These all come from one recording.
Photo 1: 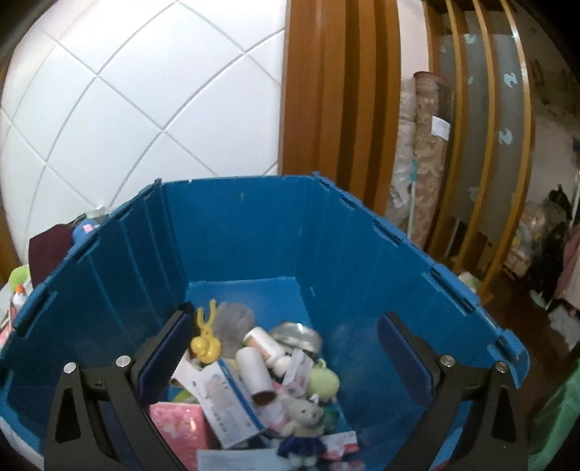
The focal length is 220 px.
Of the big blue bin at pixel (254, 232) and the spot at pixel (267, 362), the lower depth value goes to the spot at pixel (267, 362).
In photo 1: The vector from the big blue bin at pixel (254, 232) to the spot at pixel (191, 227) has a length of 16.4 cm.
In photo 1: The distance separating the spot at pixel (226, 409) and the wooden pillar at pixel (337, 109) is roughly 85.4 cm.
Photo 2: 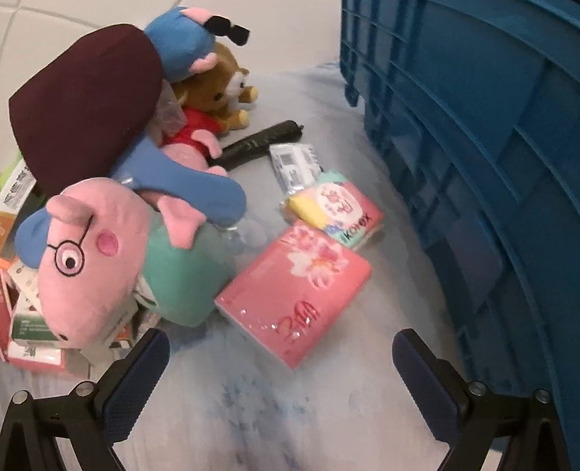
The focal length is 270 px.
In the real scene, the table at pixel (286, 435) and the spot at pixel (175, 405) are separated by 10.8 cm, point to point.
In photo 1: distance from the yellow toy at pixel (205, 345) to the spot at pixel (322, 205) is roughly 35.6 cm
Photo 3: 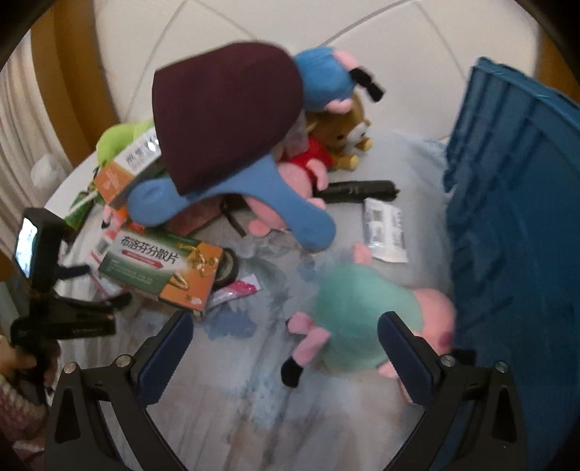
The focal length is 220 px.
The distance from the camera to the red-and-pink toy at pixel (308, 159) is 30.5 cm.
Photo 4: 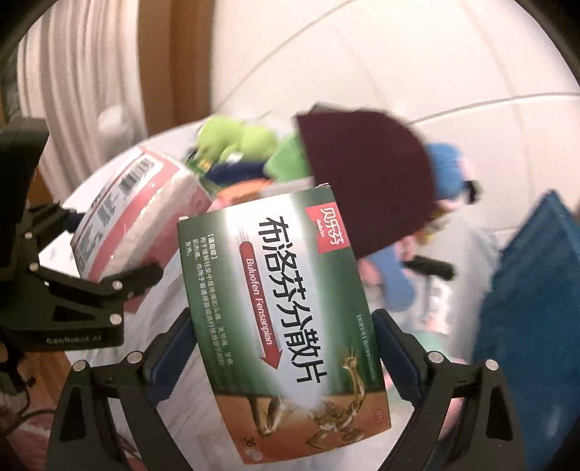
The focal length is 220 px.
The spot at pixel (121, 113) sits 93.8 cm from the camera.
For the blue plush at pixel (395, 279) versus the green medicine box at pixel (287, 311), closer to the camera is the green medicine box.
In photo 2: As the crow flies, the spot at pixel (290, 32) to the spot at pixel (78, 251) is 66.3 cm.
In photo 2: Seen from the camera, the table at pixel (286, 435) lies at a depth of 19.0 cm.
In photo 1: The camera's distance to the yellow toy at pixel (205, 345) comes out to 34.0 cm.
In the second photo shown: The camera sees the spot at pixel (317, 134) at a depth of 42.9 cm.
